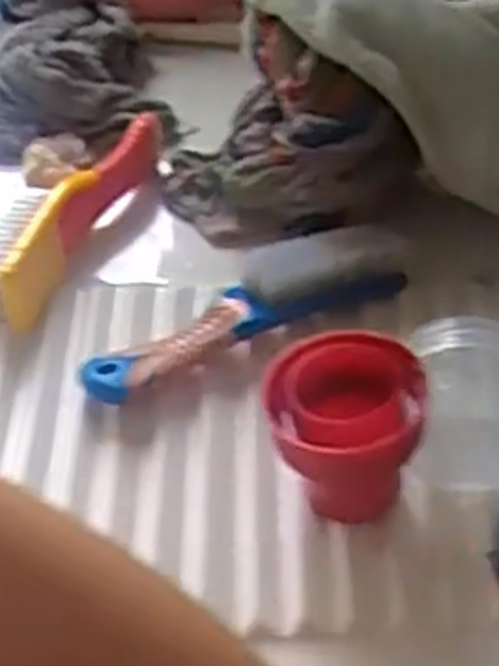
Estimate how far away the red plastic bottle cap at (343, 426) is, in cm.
39.7
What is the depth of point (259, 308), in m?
0.465
